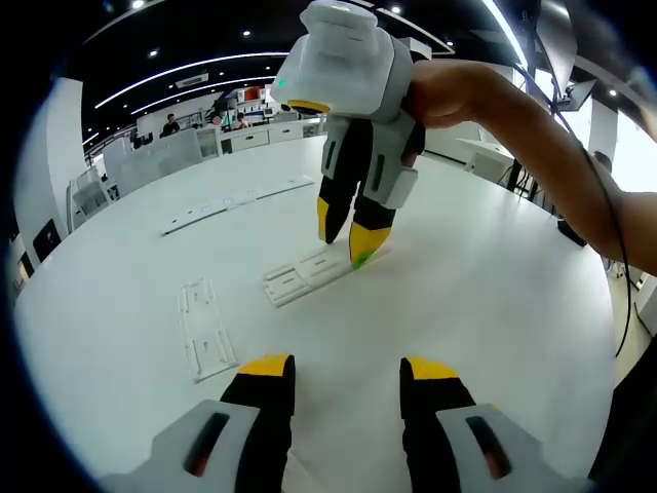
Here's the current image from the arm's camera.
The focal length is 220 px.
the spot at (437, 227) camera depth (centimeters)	26.4
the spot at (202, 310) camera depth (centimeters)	15.4
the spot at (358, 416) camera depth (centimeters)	9.9
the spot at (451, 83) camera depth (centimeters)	9.9
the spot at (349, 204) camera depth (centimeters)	20.1
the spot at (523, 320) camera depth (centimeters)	14.1
